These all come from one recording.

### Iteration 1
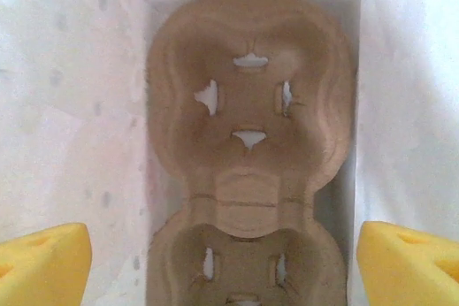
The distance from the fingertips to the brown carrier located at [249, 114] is 13.4 centimetres.

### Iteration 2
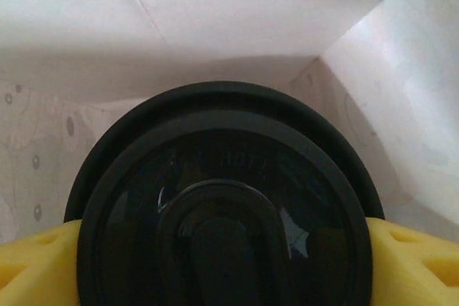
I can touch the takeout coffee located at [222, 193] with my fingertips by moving 0.1 centimetres to the left, 2.1 centimetres up and 0.7 centimetres back.

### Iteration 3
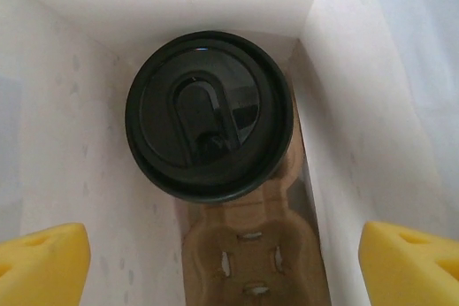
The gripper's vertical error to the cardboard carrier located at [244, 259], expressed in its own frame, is 17.5 centimetres down.
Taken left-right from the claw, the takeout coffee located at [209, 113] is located 0.6 centimetres to the left.
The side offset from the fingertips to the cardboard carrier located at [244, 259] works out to 1.9 centimetres to the right.

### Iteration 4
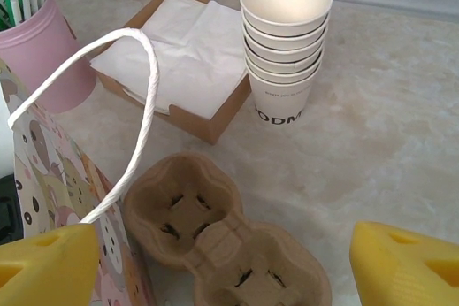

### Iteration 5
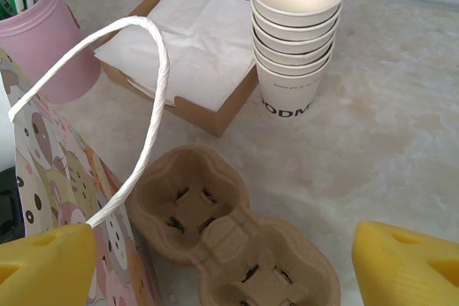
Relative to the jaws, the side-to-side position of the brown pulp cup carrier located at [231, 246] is 0.8 centimetres to the right.

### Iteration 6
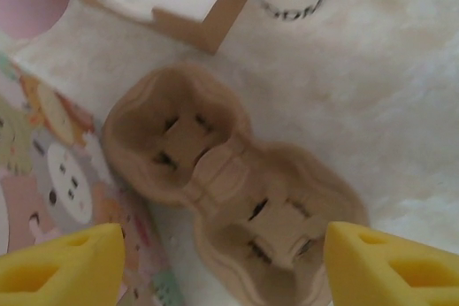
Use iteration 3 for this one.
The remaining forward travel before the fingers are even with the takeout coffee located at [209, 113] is 7.9 centimetres.
